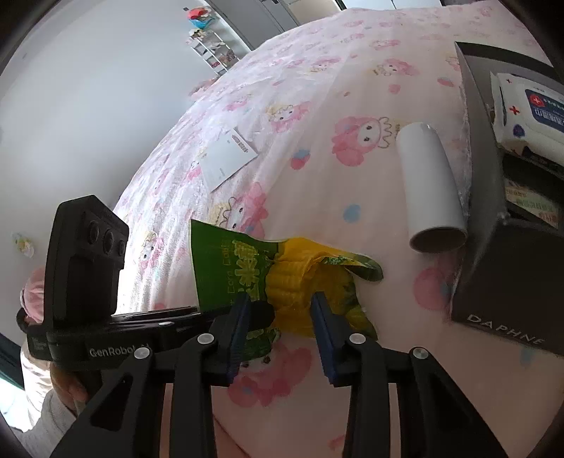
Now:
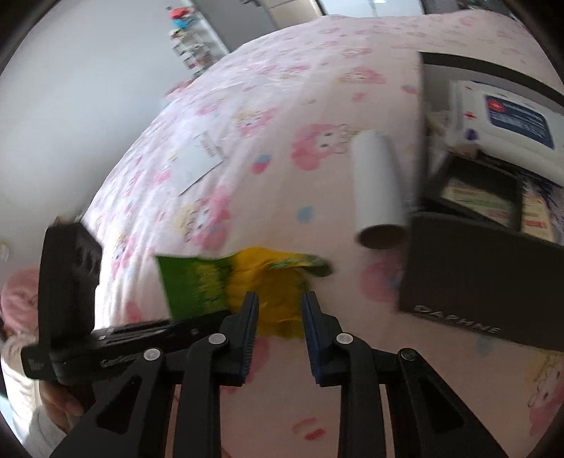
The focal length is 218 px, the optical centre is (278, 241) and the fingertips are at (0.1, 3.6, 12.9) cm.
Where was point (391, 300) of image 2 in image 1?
[444, 309]
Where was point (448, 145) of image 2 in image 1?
[497, 141]
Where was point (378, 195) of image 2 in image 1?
[433, 194]
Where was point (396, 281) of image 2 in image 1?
[453, 289]
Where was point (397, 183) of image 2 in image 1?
[452, 181]
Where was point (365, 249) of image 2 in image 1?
[417, 253]
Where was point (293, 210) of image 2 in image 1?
[337, 208]
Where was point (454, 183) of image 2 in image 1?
[506, 182]
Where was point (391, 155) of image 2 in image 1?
[442, 151]
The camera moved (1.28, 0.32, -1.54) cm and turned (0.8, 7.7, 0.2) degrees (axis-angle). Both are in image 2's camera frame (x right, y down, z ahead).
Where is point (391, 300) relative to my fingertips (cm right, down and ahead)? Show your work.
In image 1: (444, 309)
Lens distortion: too large to triangulate
Depth ≈ 13.7 cm
Right of the camera ≈ 8.1 cm
Down from the camera ≈ 4.3 cm
From the fingertips = (right, down, depth) - fingertips = (8.1, 4.3, 13.7) - (0.1, 3.6, 12.9) = (8.0, 0.7, 0.8) cm
Between the fingers? no
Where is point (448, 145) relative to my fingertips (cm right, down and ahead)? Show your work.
In image 1: (497, 141)
Lens distortion: too large to triangulate
Depth ≈ 13.2 cm
Right of the camera ≈ 14.8 cm
Down from the camera ≈ -8.3 cm
From the fingertips = (right, down, depth) - fingertips = (14.8, -8.3, 13.2) - (0.1, 3.6, 12.9) = (14.7, -11.9, 0.3) cm
Between the fingers? no
